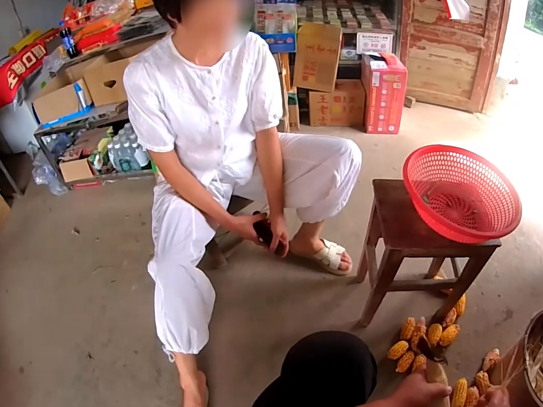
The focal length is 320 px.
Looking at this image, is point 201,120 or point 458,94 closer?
point 201,120

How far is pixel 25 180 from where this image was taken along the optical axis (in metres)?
1.96

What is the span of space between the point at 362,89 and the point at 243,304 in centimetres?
138.1

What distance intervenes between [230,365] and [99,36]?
1.69 m

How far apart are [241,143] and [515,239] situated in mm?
1399

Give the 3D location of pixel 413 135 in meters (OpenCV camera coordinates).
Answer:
(0.908, -0.452, 1.887)

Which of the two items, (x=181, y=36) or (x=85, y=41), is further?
(x=85, y=41)

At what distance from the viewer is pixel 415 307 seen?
40.78 inches

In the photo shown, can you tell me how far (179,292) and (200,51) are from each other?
2.022 ft

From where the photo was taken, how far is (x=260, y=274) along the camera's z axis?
117.9cm

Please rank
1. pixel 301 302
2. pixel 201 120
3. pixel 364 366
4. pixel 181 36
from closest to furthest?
1. pixel 364 366
2. pixel 181 36
3. pixel 201 120
4. pixel 301 302

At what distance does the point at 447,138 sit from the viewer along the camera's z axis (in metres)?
1.92

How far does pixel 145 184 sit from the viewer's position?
67.57 inches

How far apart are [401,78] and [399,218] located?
119.0 cm

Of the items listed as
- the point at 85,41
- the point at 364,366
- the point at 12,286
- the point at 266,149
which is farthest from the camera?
the point at 85,41

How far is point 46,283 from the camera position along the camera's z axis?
125.6cm

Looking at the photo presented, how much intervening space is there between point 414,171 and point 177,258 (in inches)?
24.79

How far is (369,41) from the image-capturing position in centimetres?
169.0

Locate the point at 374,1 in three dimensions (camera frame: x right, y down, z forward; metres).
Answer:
(0.764, -1.558, 1.990)

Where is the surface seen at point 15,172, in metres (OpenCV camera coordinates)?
(-2.172, -0.328, 2.070)

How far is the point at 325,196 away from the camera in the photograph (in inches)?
37.07

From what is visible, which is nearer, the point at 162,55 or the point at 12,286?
the point at 162,55

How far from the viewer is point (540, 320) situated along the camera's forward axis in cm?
72.7
